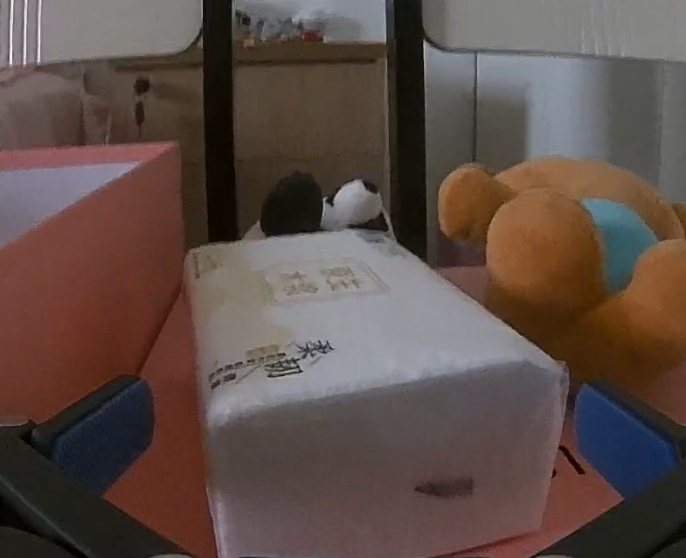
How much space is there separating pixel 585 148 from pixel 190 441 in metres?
0.823

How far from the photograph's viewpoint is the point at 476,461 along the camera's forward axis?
0.145 metres

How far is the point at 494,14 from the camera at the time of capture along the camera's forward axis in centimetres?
45.0

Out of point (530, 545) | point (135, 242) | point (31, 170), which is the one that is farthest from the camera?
point (31, 170)

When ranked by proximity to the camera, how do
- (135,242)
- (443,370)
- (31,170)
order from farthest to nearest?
(31,170) > (135,242) > (443,370)

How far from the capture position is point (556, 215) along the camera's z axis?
215 mm

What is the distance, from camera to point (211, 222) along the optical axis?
464 mm

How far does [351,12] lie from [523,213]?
1.166 meters

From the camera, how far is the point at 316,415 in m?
0.132

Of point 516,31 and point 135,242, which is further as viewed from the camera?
point 516,31

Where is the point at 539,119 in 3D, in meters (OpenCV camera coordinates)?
(0.333, -0.267, 1.054)

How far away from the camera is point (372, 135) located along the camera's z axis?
941 mm

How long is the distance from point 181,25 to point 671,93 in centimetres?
54.4

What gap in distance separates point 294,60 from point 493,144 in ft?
1.828

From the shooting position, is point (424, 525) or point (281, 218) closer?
point (424, 525)

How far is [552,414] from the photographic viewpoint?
145 millimetres

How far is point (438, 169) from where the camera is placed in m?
1.418

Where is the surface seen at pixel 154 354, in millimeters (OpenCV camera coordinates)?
(-88, 36, 296)

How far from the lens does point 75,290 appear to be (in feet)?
0.665

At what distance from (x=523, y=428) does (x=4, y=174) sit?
15.89 inches

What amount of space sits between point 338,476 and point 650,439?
0.066 m

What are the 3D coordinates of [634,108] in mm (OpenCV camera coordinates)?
(367, -211, 750)

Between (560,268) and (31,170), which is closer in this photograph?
(560,268)
